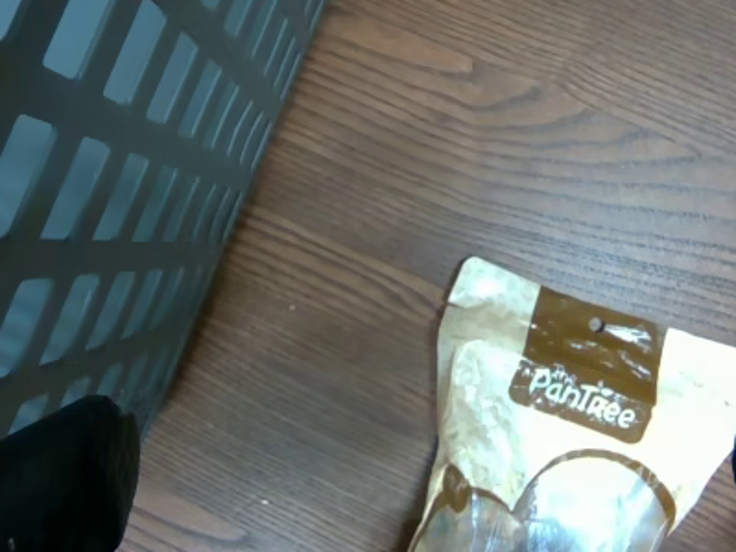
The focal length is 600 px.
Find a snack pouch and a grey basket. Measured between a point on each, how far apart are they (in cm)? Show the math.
Snack pouch: pixel (591, 397), depth ≈ 30.0 cm
Grey basket: pixel (71, 24), depth ≈ 12.3 cm
Gap across the image ≈ 20.5 cm
Depth gap = 30.0 - 12.3 = 17.7 cm
Total distance = √(gap across the image² + depth gap²) = √(20.5² + 17.7²) = 27.1 cm
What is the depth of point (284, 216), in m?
0.332
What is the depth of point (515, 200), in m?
0.328
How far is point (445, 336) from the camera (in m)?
0.312
